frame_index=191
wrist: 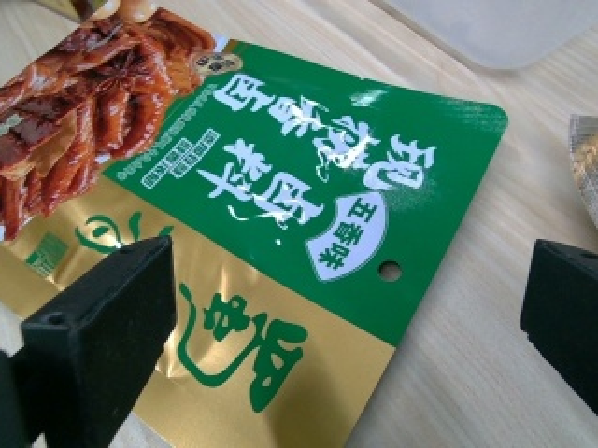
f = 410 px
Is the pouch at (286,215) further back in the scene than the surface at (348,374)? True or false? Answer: True
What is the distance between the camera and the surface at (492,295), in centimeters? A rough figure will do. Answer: 14 centimeters
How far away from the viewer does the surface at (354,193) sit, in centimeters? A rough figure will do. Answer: 16 centimeters
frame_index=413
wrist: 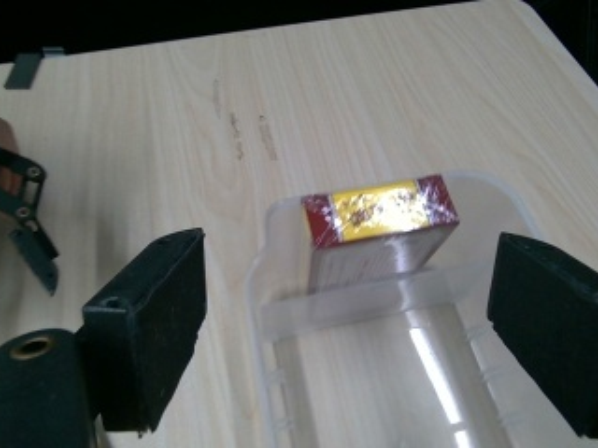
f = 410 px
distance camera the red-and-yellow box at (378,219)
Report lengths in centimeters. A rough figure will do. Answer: 16 centimeters
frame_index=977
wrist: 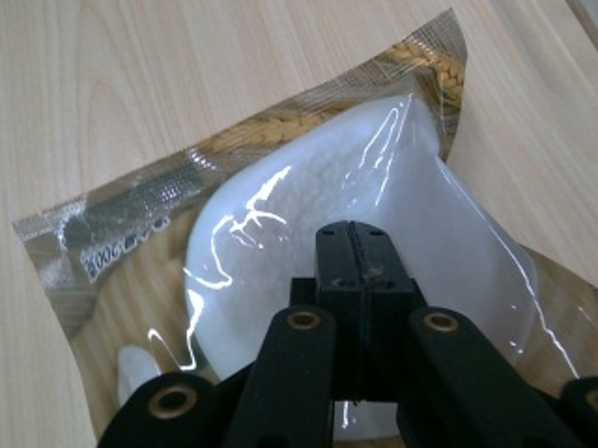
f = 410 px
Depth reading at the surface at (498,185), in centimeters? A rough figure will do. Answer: 14 centimeters
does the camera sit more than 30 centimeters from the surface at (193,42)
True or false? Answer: False
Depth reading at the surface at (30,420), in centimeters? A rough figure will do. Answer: 12 centimeters
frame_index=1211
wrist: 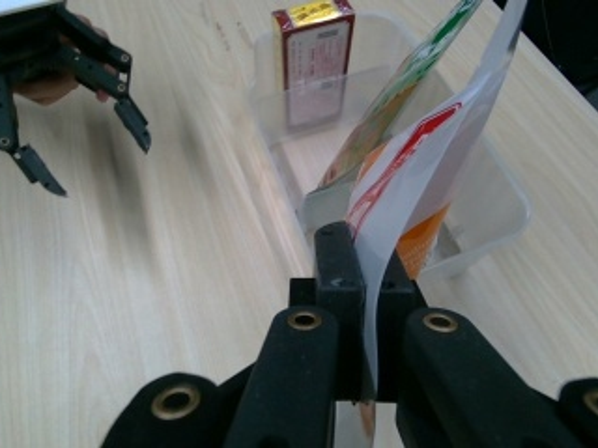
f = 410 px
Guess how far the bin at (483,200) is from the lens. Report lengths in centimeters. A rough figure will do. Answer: 31 centimeters
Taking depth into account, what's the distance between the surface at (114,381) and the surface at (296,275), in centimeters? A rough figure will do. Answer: 16 centimeters
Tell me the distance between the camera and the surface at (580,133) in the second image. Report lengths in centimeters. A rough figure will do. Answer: 35 centimeters
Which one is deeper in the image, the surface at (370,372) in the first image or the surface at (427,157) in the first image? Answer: The surface at (427,157) in the first image
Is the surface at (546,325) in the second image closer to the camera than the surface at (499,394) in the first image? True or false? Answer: True
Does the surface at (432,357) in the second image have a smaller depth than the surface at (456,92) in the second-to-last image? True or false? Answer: False
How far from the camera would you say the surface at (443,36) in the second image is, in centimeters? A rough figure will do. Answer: 41 centimeters
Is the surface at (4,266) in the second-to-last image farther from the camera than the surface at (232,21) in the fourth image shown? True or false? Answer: False
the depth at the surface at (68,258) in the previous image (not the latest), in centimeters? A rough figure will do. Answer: 13 centimeters
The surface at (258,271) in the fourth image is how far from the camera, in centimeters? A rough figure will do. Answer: 34 centimeters
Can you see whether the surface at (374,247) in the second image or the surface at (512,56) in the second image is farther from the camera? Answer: The surface at (512,56) in the second image
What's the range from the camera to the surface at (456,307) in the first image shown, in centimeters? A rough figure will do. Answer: 14 centimeters
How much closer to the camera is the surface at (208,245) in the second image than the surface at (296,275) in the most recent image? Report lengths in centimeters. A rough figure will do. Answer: 5 centimeters
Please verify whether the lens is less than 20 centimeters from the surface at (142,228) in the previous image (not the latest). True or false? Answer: True
